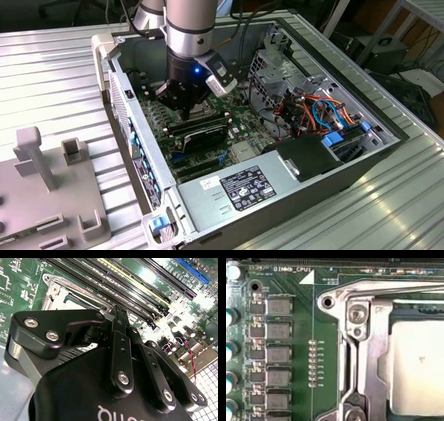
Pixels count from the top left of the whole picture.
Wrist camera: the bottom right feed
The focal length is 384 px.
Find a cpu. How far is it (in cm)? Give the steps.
Location: (433, 370)
Endpoints: (431, 321), (431, 415)
Apparent size = 415 - 321 = 94 px
Physical size: about 4.3 cm
Distance = focal length * physical size / apparent size = 384 * 4.3 / 94 = 17.6 cm
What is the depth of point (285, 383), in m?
0.169
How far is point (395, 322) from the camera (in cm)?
16.9
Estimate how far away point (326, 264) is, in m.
0.172
